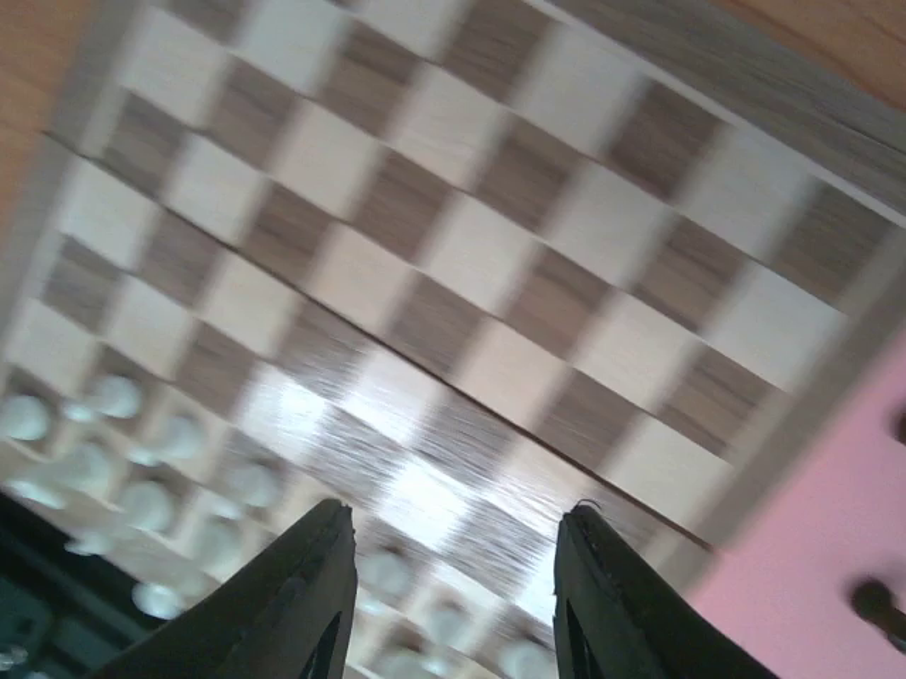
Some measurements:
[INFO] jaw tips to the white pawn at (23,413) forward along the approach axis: 10.6 cm
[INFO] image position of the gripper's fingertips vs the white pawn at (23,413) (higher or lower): lower
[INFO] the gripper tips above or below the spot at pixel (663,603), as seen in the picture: above
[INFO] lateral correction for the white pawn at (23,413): left
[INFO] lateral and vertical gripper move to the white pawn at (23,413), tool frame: 17.1 cm to the left; 4.7 cm down
